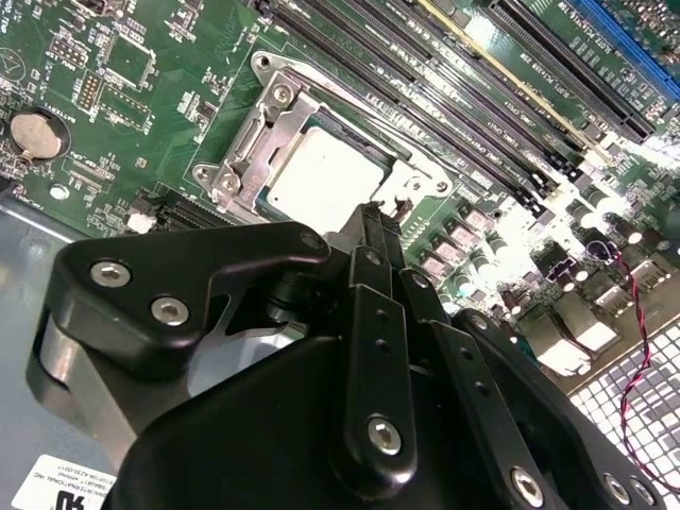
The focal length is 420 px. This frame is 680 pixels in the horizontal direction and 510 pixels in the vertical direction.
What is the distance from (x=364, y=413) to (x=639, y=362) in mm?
189

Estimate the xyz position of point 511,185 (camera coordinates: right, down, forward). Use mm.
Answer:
(79, -30, 192)

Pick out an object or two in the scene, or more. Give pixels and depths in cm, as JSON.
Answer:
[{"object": "chip", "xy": [324, 175], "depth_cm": 18.3}]

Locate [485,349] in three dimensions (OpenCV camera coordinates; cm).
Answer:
(3.9, 2.6, 11.2)

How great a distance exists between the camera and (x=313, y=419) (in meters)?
0.07

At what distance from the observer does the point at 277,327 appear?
11.0 cm

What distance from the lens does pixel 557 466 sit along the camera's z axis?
0.283ft

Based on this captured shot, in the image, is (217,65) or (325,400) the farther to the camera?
(217,65)

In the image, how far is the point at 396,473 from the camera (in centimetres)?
6.1

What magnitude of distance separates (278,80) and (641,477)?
16.3 cm

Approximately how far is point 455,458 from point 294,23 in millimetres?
152

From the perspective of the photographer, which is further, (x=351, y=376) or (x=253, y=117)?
(x=253, y=117)

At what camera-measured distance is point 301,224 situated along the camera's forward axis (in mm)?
117

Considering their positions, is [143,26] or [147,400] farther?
[143,26]

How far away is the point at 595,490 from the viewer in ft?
0.25

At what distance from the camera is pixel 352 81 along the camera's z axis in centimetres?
16.9

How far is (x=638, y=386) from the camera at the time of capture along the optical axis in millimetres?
189
